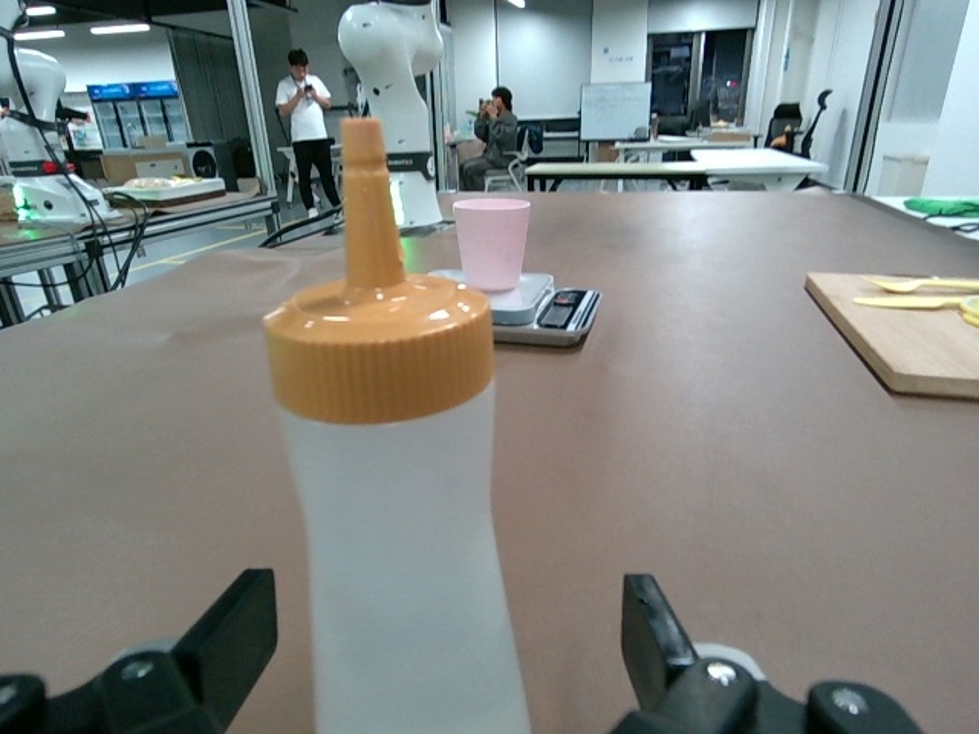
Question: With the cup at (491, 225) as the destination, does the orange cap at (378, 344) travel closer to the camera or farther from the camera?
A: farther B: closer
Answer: A

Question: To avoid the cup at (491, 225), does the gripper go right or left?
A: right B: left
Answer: B

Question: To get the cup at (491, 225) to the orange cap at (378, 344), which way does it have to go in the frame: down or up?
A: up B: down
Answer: B

